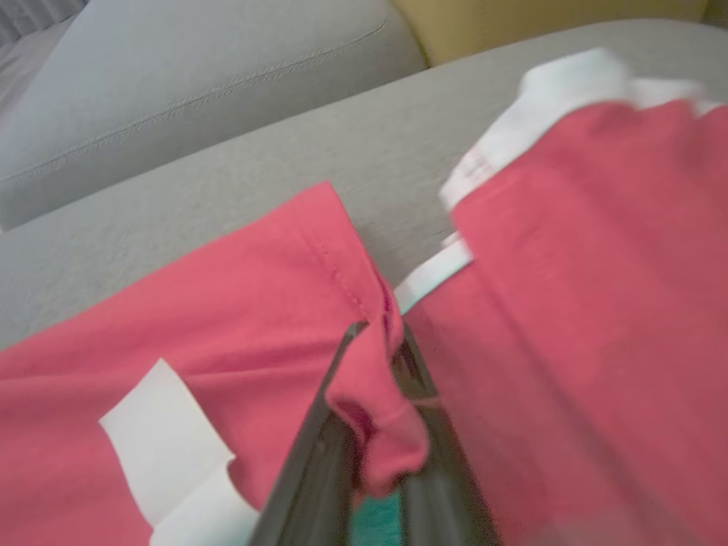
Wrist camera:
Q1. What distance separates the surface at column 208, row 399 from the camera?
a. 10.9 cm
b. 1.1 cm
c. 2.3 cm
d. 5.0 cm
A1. a.

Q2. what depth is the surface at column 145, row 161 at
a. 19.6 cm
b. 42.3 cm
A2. b.

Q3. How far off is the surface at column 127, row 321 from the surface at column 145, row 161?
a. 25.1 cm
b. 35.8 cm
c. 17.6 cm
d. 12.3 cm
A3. b.

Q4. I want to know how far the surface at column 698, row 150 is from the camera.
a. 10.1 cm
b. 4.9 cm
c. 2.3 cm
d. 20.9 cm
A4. a.

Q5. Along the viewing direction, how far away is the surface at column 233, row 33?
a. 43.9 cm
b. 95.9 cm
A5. a.

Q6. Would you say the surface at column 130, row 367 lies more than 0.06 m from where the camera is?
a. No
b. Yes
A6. b.

